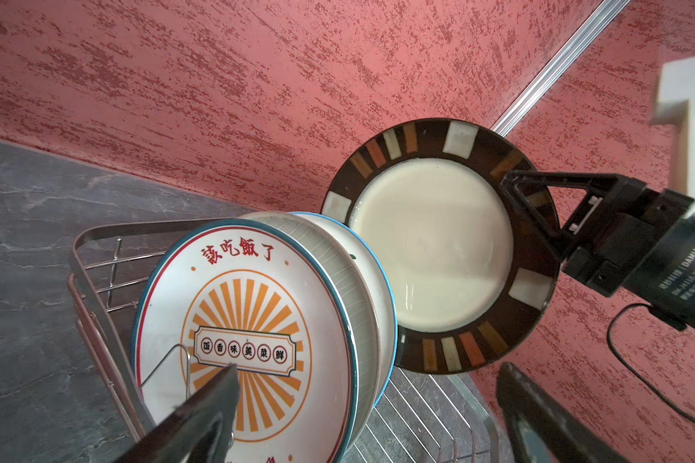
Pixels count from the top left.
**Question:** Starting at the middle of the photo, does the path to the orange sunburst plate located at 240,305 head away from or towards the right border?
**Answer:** away from

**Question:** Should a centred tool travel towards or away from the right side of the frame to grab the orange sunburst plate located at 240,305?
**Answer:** away from

